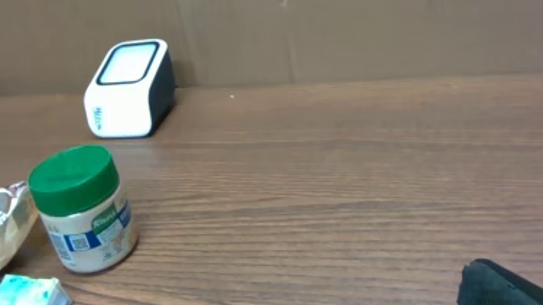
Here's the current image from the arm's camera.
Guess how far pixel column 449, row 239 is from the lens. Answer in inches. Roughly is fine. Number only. 14
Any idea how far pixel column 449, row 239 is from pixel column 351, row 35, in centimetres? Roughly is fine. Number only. 32
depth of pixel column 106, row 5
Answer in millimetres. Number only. 662
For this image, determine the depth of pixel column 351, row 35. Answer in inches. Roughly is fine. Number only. 23
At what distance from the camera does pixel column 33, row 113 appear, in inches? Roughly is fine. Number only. 28
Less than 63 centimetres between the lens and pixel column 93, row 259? yes
